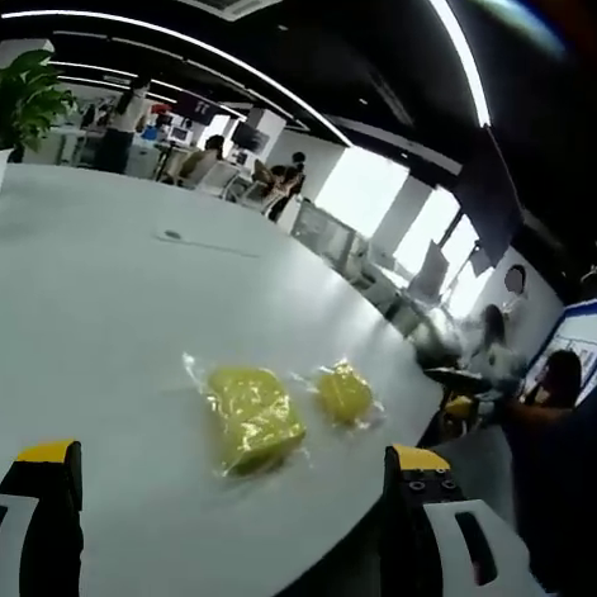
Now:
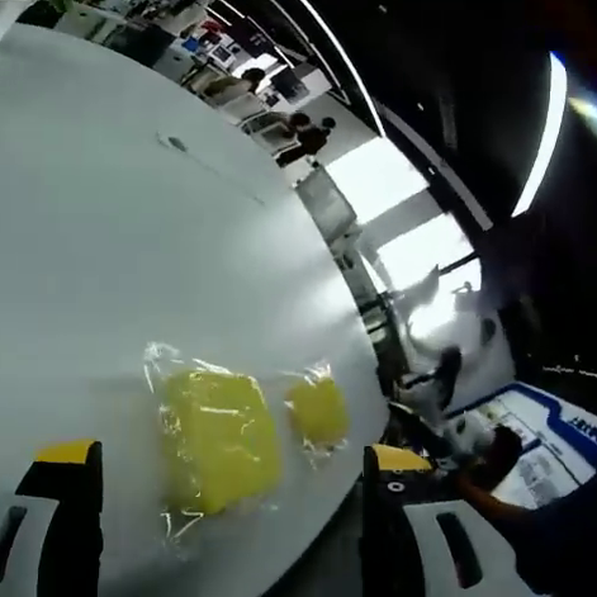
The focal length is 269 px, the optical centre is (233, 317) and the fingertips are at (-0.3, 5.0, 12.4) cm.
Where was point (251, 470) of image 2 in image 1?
[280, 426]
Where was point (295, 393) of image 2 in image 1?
[321, 383]
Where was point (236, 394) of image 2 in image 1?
[254, 377]
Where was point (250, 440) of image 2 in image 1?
[274, 406]
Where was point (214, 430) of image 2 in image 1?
[242, 400]
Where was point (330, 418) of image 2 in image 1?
[360, 399]
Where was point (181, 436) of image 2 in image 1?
[223, 413]
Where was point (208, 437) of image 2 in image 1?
[239, 405]
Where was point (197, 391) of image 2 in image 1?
[225, 377]
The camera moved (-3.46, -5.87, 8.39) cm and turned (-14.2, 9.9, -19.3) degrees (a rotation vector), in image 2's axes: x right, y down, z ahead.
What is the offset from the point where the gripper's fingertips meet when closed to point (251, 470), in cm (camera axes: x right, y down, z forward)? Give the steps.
Same point in image 1: (280, 426)
Lens distortion: too large to triangulate
Depth by eye ≈ 15.4 cm
Right of the camera ≈ 1.2 cm
Down from the camera ≈ 10.0 cm
Offset = (right, down, depth) - fingertips = (1.2, 10.0, 15.4) - (-0.3, 5.0, 12.4) = (1.5, 5.0, 3.0) cm
If I closed now, would that point be between the fingertips? no
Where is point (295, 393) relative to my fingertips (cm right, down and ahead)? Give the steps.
Same point in image 1: (321, 383)
Lens distortion: small
With the camera's turn undone = (321, 383) rotated by (14.2, -9.9, 19.3) degrees = (256, 331)
Disparity in y = 331 - 393 = -62 px
Pixels from centre = 331 - 317 = 14 px
Depth = (focal length · move down - pixels from centre · move ahead) / disparity = (269 · (-5.87) - 14 · 8.39) / (-62) = (-1579.03 - 117.46) / (-62) = -1696.49 / (-62) = 27.4 cm
Right of the camera ≈ 6.6 cm
Down from the camera ≈ 8.2 cm
Offset = (right, down, depth) - fingertips = (6.6, 8.2, 27.4) - (-0.3, 5.0, 12.4) = (6.9, 3.2, 15.0) cm
If I closed now, would that point be between the fingertips? no
